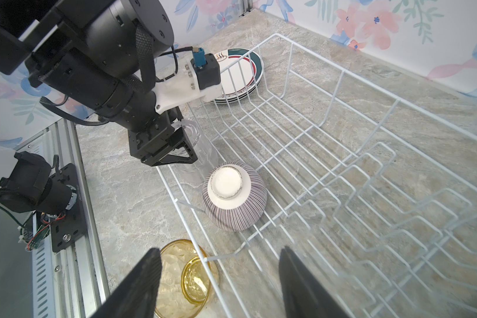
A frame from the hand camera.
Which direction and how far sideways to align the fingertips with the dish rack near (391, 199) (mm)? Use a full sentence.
The lateral move that lines the hand up with the dish rack near (391, 199) is 272 mm right.
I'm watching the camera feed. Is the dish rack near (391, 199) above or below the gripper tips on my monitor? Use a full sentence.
In the image, the dish rack near (391, 199) is above the gripper tips.
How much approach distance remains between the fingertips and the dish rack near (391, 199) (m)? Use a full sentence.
The fingertips would draw level with the dish rack near (391, 199) after a forward move of 0.175 m.
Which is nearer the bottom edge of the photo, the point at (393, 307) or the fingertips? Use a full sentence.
The point at (393, 307) is closer to the bottom edge than the fingertips.
